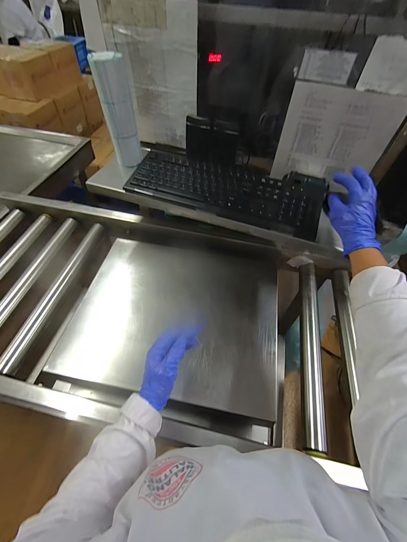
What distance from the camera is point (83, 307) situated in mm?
631

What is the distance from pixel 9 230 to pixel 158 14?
2.499 feet

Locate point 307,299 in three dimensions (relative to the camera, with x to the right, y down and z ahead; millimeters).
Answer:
(296, 80, 687)

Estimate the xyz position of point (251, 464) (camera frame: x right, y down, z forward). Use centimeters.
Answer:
(5.5, 22.2, 27.8)

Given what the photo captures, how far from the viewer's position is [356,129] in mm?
502

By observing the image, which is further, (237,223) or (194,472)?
(237,223)

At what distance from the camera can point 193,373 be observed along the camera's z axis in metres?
0.543

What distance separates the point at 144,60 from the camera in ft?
1.715

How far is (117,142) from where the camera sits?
591 mm

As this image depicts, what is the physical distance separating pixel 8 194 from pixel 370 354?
1094 mm

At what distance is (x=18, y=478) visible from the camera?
3.803 feet

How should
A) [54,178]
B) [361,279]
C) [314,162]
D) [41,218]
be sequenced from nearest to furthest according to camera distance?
[361,279] → [314,162] → [41,218] → [54,178]

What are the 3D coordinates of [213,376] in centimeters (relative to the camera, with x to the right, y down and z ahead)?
(2.2, 23.5, 53.7)

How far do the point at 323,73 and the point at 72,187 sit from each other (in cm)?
113.6

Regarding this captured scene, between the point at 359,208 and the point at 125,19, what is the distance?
585mm

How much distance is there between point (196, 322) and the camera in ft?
2.030

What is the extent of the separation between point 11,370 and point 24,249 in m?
0.402

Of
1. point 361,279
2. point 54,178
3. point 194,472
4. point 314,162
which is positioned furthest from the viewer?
point 54,178

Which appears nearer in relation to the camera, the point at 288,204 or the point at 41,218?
the point at 288,204

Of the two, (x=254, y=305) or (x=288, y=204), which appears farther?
(x=254, y=305)

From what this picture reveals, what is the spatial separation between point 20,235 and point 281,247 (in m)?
0.857

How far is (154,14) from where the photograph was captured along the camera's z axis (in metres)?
0.463

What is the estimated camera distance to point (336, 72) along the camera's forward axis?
1.453 ft
